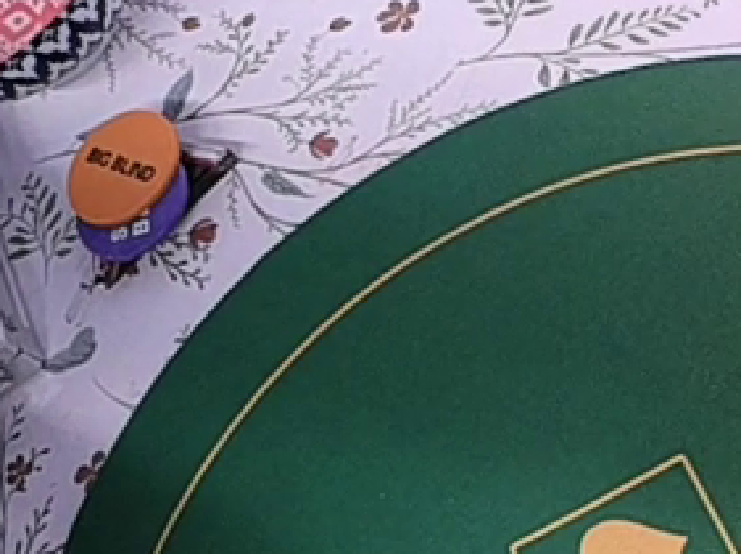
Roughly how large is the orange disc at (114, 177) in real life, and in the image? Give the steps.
Physical span ≈ 4.8 cm
Endpoints: (77, 215), (171, 121)
Span in pixels = √((171 - 77)² + (215 - 121)²) = 133 px
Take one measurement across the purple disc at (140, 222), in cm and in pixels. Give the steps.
Physical span ≈ 3.9 cm
Endpoints: (90, 248), (185, 200)
Span in pixels = √((185 - 90)² + (248 - 200)²) = 106 px
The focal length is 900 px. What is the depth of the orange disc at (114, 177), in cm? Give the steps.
Distance from the camera = focal length × physical span / span in pixels = 900 × 4.8 / 133 = 32.5 cm
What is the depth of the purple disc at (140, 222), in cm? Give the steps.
Distance from the camera = focal length × physical span / span in pixels = 900 × 3.9 / 106 = 33.1 cm
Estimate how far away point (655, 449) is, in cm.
23.7
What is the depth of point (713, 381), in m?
0.235
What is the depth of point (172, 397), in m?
0.301
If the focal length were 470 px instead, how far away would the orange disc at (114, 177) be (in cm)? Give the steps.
Distance from the camera = focal length × physical span / span in pixels = 470 × 4.8 / 133 = 17.0 cm
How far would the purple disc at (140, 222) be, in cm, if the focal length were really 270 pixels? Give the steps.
Distance from the camera = focal length × physical span / span in pixels = 270 × 3.9 / 106 = 9.9 cm
